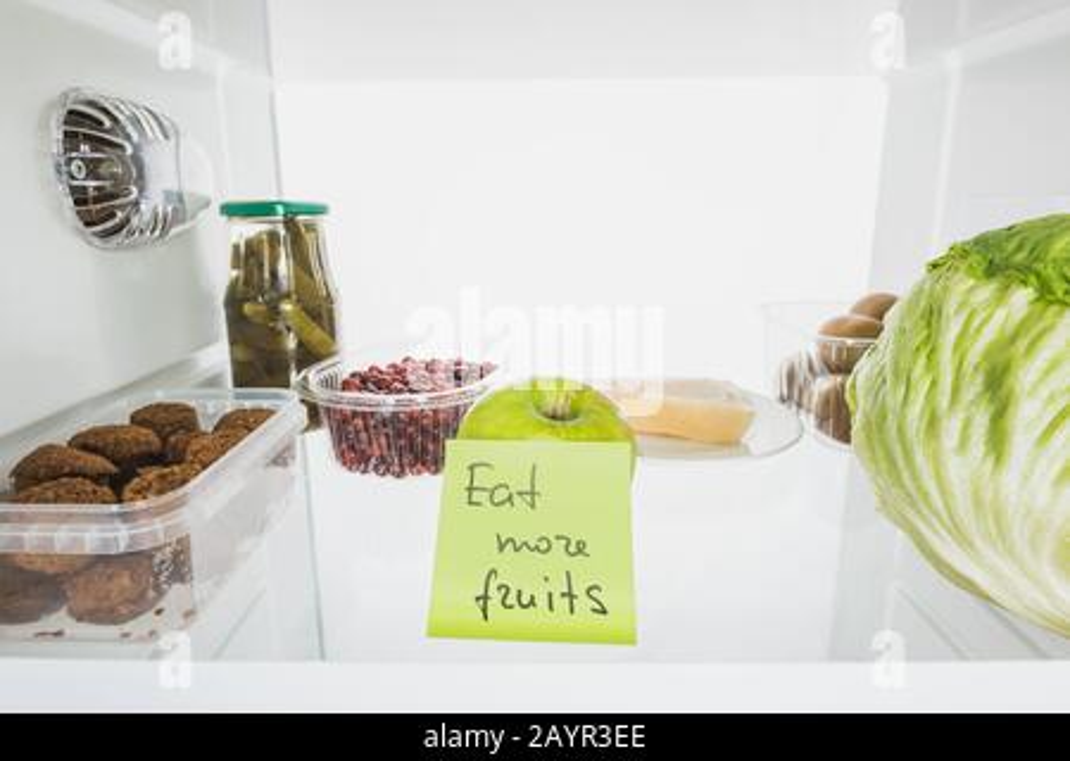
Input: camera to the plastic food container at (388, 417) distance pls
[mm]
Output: Around 556 mm
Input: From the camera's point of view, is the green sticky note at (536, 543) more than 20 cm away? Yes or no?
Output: Yes
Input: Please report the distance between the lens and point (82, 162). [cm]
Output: Around 53.6 cm
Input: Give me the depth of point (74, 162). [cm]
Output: Around 53.3 cm
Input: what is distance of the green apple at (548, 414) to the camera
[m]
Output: Around 0.519 m
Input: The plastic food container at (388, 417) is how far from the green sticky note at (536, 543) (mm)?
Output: Around 148 mm
